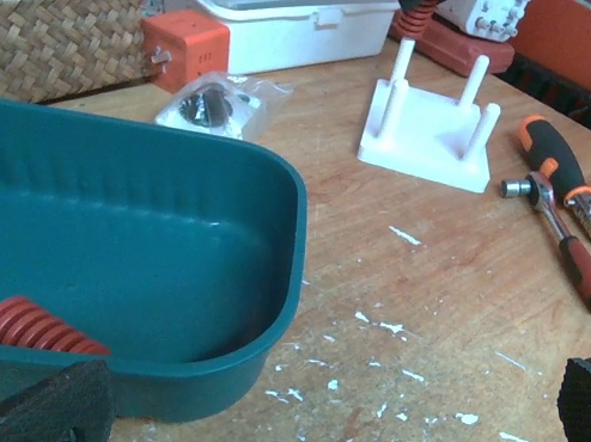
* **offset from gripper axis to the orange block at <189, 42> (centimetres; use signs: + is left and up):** (13.1, 3.5)
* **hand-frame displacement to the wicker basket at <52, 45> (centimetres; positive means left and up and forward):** (22.2, 3.8, 30.8)
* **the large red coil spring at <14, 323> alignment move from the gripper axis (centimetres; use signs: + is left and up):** (14.6, -6.2)
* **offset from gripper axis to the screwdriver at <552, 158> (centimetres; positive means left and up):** (-20.5, -6.8)
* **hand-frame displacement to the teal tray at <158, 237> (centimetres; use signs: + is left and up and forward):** (11.5, -6.9, 19.2)
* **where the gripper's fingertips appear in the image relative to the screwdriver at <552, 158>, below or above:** below
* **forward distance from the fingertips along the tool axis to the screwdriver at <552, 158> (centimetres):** 35.5
